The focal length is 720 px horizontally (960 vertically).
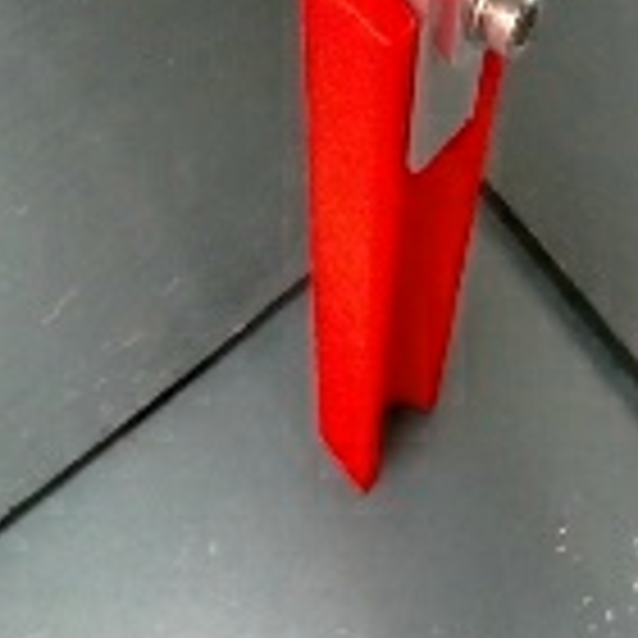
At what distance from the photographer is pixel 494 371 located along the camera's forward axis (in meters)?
0.26

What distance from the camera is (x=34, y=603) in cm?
23.5

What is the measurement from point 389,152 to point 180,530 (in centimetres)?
13.7

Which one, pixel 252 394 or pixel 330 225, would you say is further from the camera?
pixel 252 394

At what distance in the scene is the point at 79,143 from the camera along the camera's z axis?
231 millimetres

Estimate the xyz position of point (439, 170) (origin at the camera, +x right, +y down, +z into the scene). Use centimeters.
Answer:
(3.0, -2.8, 17.5)

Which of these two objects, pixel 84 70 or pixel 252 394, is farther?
pixel 252 394

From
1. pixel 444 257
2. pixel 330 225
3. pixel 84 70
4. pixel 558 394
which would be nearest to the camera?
pixel 330 225

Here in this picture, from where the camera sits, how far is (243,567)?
23.6 cm

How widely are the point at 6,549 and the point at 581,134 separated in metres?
0.23

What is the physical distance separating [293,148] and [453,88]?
124mm

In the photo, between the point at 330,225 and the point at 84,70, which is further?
the point at 84,70

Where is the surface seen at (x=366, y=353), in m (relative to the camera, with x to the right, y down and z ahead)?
(0.014, 0.007, 0.201)

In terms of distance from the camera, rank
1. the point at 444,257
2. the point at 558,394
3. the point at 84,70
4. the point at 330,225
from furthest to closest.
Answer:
the point at 558,394, the point at 84,70, the point at 444,257, the point at 330,225

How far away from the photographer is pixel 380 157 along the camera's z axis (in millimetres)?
147

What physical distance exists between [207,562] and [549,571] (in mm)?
109

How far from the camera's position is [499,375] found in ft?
0.85

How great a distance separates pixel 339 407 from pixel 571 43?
0.14m

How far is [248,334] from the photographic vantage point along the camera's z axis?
0.27m

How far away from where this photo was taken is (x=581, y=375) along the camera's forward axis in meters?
0.26

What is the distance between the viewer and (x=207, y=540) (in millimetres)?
240

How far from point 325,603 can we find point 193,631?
0.04 meters

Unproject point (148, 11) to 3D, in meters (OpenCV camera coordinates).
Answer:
(-0.057, -0.077, 0.234)
